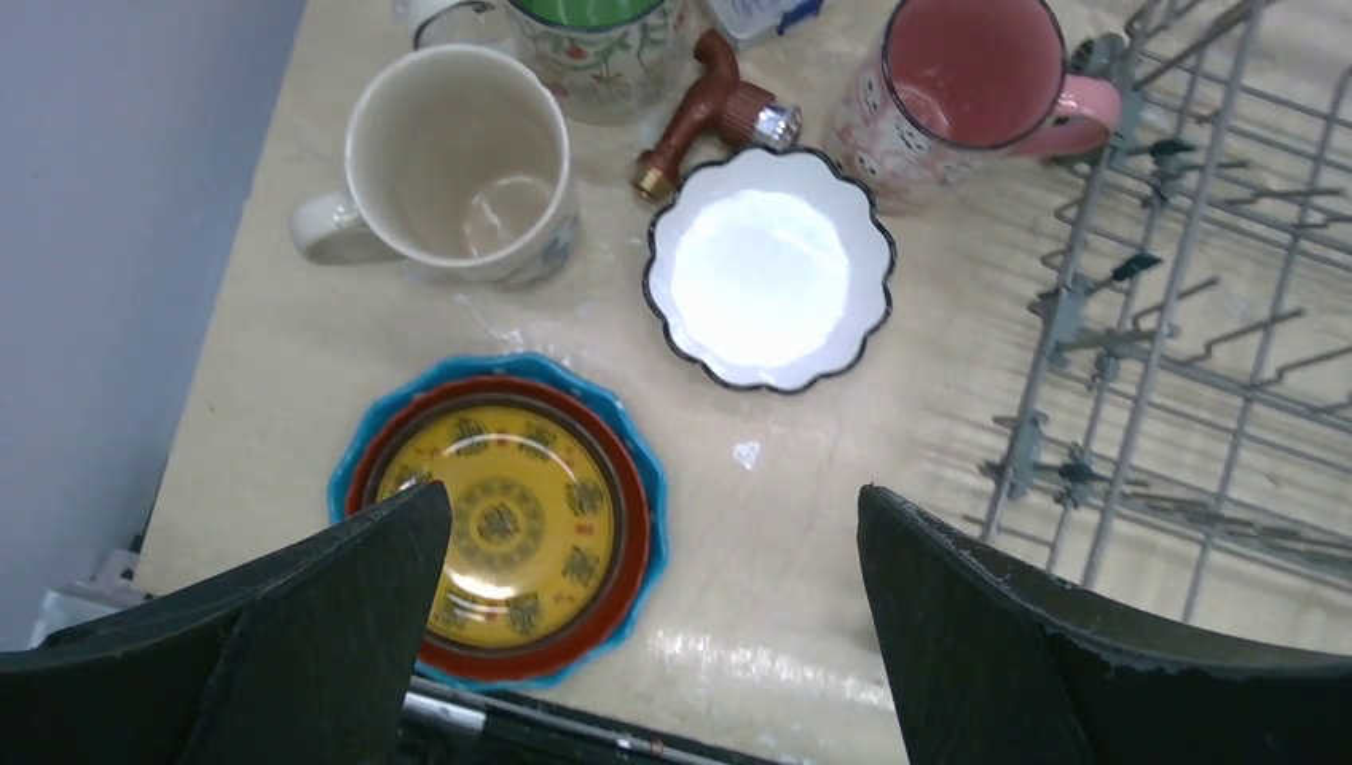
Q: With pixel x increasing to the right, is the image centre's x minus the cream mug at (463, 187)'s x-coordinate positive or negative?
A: positive
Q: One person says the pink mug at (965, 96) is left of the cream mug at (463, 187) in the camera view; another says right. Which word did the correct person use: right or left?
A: right
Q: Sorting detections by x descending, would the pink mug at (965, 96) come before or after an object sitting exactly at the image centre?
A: before
